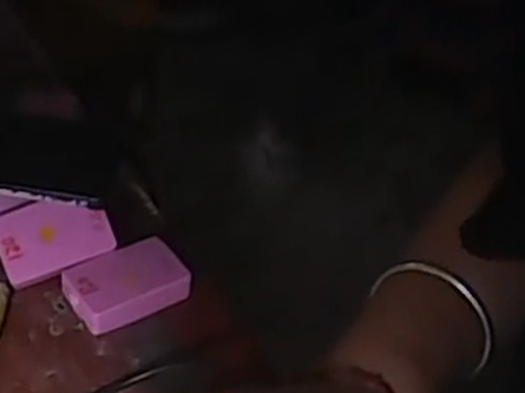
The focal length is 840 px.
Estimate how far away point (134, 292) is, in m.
0.503
